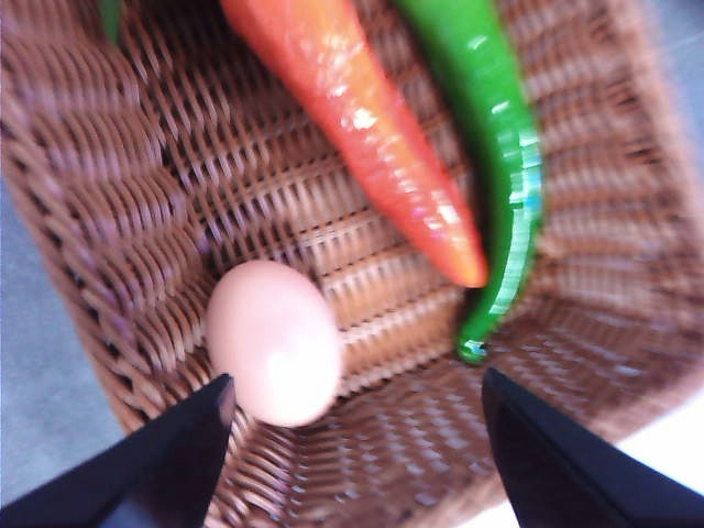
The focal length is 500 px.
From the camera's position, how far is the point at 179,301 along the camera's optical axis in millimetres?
169

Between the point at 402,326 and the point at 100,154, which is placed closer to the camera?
the point at 100,154

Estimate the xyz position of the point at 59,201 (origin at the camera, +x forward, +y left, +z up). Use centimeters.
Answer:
(13.5, 8.2, 1.7)

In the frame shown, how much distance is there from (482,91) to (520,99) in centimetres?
1.4

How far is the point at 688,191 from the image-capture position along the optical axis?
0.165m

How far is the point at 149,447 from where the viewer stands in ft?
0.286

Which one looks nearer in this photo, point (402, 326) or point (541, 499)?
point (541, 499)

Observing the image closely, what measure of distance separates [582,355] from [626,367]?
1.7 centimetres

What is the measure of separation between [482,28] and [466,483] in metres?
0.149

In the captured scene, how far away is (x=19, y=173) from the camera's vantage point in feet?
0.432

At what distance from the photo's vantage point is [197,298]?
0.179 meters

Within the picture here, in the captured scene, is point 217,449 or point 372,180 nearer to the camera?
point 217,449

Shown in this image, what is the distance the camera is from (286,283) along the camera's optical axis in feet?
0.557

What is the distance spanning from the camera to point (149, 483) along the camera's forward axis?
0.082 meters

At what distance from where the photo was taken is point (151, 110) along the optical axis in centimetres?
18.4

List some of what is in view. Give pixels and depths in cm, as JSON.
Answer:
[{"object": "green pepper toy", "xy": [501, 176], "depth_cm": 18.6}, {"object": "orange carrot toy", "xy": [374, 143], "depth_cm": 17.2}, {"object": "woven basket", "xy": [132, 198], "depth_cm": 16.2}, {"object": "egg", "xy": [273, 341], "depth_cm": 16.0}]

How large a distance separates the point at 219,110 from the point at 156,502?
0.144 metres

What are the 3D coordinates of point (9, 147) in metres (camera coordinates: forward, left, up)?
(0.130, 0.092, 0.030)
